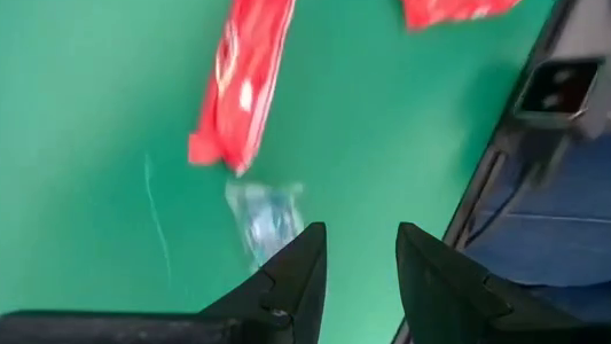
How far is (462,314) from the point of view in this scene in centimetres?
6.1

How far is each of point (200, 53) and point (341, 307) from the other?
0.16 m

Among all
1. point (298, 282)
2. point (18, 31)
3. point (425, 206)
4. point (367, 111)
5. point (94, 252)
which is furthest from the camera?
point (425, 206)

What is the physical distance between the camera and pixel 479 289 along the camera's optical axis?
0.210ft

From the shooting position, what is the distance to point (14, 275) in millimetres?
160

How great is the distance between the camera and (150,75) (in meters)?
0.17

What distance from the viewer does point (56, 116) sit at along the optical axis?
0.16 meters

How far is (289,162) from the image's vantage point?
200mm

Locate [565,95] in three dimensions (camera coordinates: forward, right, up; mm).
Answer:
(219, 158, 46)

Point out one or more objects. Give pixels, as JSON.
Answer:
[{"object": "clear-wrapped candy", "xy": [265, 219]}]

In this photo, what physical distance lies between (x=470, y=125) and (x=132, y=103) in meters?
0.20

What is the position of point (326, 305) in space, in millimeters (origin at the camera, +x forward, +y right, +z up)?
(222, 13, -80)

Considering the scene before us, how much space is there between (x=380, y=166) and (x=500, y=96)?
106mm

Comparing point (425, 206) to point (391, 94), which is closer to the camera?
point (391, 94)

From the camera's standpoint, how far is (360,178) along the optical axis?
0.22m

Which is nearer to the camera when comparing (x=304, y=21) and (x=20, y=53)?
(x=20, y=53)

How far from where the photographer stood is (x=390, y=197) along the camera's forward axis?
0.23m

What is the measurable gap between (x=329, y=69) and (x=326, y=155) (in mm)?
47
